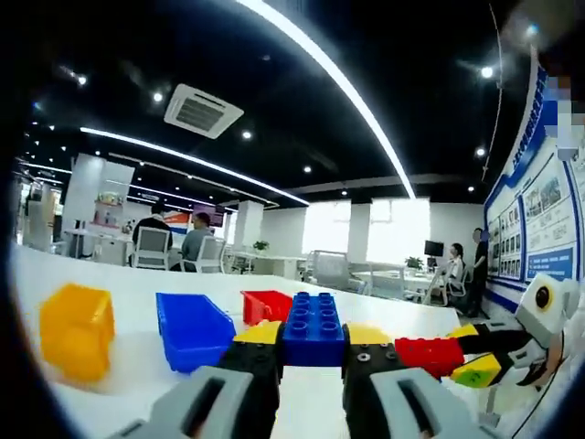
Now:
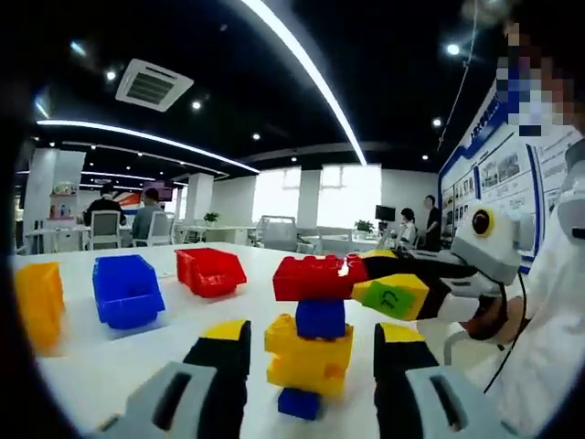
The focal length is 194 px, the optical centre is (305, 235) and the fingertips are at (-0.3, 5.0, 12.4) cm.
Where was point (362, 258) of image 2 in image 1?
[456, 338]
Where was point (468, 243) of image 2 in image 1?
[530, 314]
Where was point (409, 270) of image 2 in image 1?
[488, 346]
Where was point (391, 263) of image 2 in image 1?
[475, 336]
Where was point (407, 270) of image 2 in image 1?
[486, 346]
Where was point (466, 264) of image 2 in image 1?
[525, 331]
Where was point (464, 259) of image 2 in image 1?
[524, 326]
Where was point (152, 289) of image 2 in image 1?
[225, 339]
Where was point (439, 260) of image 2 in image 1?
[506, 328]
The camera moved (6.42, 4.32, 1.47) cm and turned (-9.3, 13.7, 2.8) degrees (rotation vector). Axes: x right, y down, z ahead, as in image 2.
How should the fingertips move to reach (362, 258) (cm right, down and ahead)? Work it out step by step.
Match in image 1: (456, 338)
Lens distortion: too large to triangulate
Depth ~ 14.6 cm
Right of the camera = (x - centre x) * depth / focal length = (362 - 305) * 14.6 / 194 = 4.3 cm
Down from the camera = (y - centre y) * depth / focal length = (258 - 235) * 14.6 / 194 = 1.7 cm
From the fingertips = (right, down, depth) - fingertips = (4.3, 1.7, 14.6) - (-0.3, 5.0, 12.4) = (4.6, -3.3, 2.2) cm
Between the fingers? no
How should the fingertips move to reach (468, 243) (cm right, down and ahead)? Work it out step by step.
Match in image 1: (530, 314)
Lens distortion: too large to triangulate
Depth ~ 13.4 cm
Right of the camera ~ 15.3 cm
Down from the camera ~ 0.8 cm
From the fingertips = (right, down, depth) - fingertips = (15.3, 0.8, 13.4) - (-0.3, 5.0, 12.4) = (15.6, -4.2, 1.0) cm
Between the fingers? no
